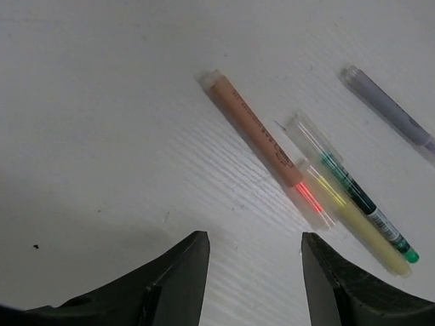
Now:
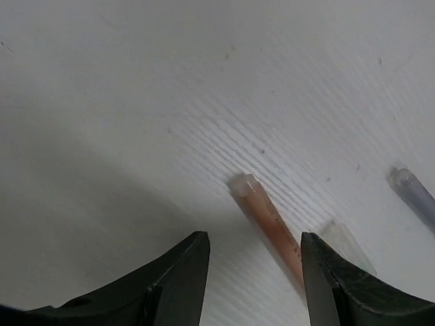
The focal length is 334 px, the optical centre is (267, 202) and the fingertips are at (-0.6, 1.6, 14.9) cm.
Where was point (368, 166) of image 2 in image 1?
[320, 67]
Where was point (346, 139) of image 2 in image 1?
[296, 44]
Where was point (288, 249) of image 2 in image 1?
[257, 132]
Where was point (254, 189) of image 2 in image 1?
[220, 80]
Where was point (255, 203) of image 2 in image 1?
[222, 91]
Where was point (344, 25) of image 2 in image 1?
out of view
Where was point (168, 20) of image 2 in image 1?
out of view
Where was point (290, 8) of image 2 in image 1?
out of view
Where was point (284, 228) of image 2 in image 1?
[250, 112]
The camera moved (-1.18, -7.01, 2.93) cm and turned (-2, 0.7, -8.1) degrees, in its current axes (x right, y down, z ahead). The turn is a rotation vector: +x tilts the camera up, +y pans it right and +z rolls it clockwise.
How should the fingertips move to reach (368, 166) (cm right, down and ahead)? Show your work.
Match in image 1: (320, 67)
Lens distortion: small
With the camera's turn undone = (320, 67) rotated by (2, -0.7, 8.1) degrees = (336, 62)
Shift in y = 62 - 166 = -104 px
Pixels from centre = 62 - 202 = -140 px
Depth = (focal length * move down - pixels from centre * move ahead) / shift = (334 * (-7.01) - (-140) * 2.93) / (-104) = (-2341.34 - (-410.2)) / (-104) = -1931.14 / (-104) = 18.6 cm
Right of the camera = (x - centre x) * depth / focal length = (368 - 267) * 18.6 / 334 = 5.6 cm
Down from the camera = (y - centre y) * depth / focal length = (166 - 202) * 18.6 / 334 = -2.0 cm
Offset = (right, down, depth) - fingertips = (5.6, -2.0, 18.6) - (-0.6, 1.6, 14.9) = (6.2, -3.6, 3.7) cm
Would closing now pinch that exact spot? no
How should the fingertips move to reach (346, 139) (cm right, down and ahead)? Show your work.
Match in image 1: (296, 44)
Lens distortion: small
With the camera's turn undone = (296, 44) rotated by (2, -0.7, 8.1) degrees = (316, 35)
Shift in y = 35 - 139 = -104 px
Pixels from centre = 35 - 202 = -167 px
Depth = (focal length * move down - pixels from centre * move ahead) / shift = (334 * (-7.01) - (-167) * 2.93) / (-104) = (-2341.34 - (-489.31)) / (-104) = -1852.03 / (-104) = 17.8 cm
Right of the camera = (x - centre x) * depth / focal length = (346 - 267) * 17.8 / 334 = 4.2 cm
Down from the camera = (y - centre y) * depth / focal length = (139 - 202) * 17.8 / 334 = -3.4 cm
Offset = (right, down, depth) - fingertips = (4.2, -3.4, 17.8) - (-0.6, 1.6, 14.9) = (4.8, -5.0, 2.9) cm
Would closing now pinch that exact spot? no
